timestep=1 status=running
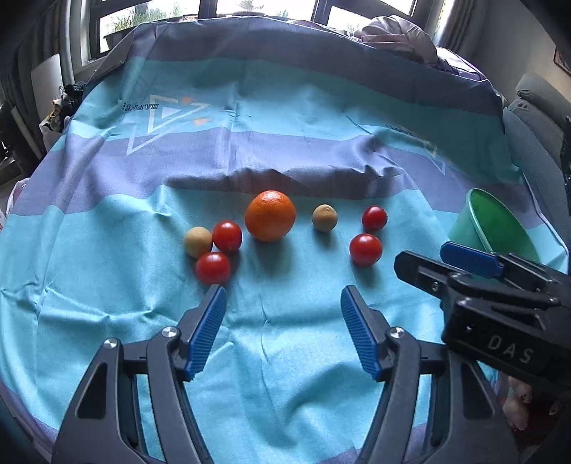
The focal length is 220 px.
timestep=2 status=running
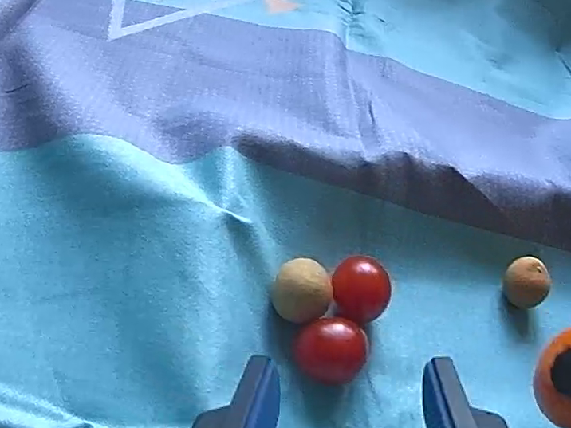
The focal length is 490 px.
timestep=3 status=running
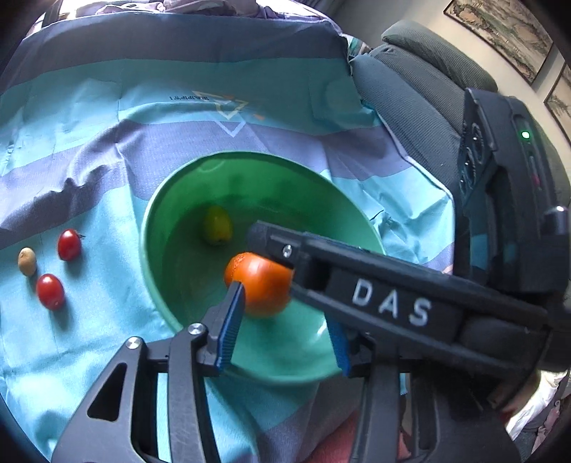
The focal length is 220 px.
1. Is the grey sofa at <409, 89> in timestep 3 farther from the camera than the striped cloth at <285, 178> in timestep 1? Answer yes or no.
Yes.
